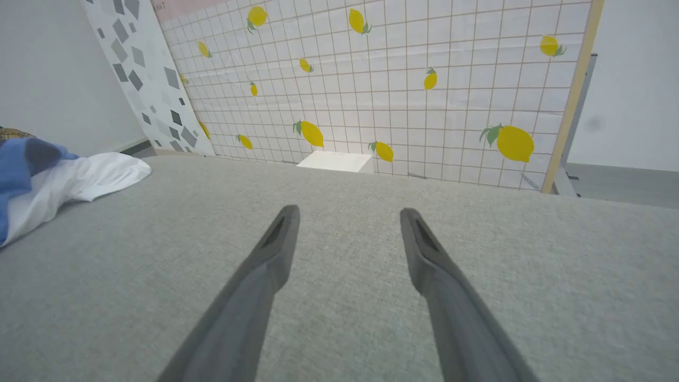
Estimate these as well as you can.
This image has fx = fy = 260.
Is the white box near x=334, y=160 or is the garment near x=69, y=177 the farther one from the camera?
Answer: the white box
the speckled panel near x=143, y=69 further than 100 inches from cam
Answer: no
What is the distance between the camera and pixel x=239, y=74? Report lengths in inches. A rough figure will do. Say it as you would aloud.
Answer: thirty-six inches
